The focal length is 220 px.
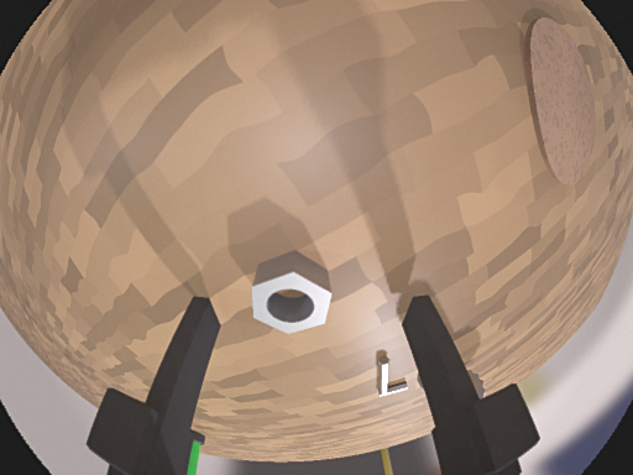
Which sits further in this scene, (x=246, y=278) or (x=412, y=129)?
(x=246, y=278)

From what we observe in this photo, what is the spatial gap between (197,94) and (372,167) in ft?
0.197

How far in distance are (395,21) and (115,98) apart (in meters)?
0.100

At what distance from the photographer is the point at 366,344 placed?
106 millimetres

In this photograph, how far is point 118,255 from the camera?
0.244 ft

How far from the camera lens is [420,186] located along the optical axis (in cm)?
6.8

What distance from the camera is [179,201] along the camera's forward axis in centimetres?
6.6

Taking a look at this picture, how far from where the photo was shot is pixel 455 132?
6.0cm

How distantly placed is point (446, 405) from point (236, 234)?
8.8 cm

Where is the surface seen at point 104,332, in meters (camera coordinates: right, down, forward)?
(-0.165, 0.074, 0.104)

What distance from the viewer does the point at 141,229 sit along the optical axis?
0.070 m

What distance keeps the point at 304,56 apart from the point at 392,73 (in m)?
0.027

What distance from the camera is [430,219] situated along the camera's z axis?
7.4 cm

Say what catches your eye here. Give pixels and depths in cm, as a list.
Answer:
- nut [288, 308]: 8.1 cm
- hex key [383, 379]: 11.8 cm

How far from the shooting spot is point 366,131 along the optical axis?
6.0 cm

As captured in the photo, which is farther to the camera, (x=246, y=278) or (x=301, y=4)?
(x=246, y=278)

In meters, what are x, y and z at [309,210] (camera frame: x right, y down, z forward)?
(-0.002, -0.009, 0.071)

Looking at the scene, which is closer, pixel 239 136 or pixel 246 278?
pixel 239 136
